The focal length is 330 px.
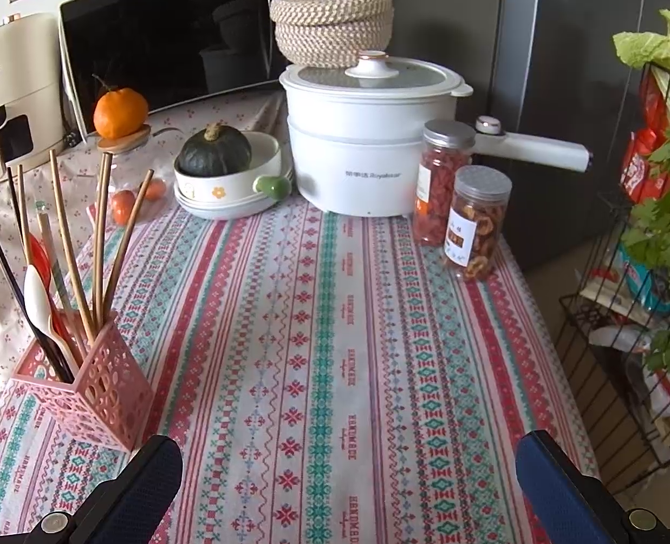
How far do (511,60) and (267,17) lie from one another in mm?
428

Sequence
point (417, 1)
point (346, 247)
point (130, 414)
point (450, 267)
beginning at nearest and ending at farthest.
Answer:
point (130, 414) → point (450, 267) → point (346, 247) → point (417, 1)

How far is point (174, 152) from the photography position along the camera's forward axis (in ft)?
1.87

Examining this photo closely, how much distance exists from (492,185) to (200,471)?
1.235ft

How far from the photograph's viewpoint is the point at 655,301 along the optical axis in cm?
36.2

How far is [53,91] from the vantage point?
0.54 meters

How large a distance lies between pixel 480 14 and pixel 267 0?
14.59 inches

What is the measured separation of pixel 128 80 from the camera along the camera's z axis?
53.9 centimetres

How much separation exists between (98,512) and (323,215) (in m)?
0.50

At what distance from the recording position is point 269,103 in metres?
0.74

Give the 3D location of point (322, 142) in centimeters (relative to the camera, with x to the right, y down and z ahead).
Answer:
(-1.7, -15.9, 46.4)

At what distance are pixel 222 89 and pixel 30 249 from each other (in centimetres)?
51.0

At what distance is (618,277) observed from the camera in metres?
0.46

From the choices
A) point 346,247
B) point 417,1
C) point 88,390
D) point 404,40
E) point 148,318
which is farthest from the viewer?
point 404,40

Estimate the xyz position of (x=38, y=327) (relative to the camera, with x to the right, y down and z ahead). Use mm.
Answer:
(-233, 36, 242)

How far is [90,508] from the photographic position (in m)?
0.06

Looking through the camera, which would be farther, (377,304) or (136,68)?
(136,68)

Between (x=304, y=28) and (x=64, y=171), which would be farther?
(x=64, y=171)

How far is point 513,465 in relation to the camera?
0.871 feet

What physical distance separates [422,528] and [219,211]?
0.44 m

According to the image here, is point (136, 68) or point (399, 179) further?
point (136, 68)

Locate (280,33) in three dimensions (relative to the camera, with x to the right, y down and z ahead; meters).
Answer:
(-0.079, -0.340, 0.481)

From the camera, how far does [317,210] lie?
0.56 metres
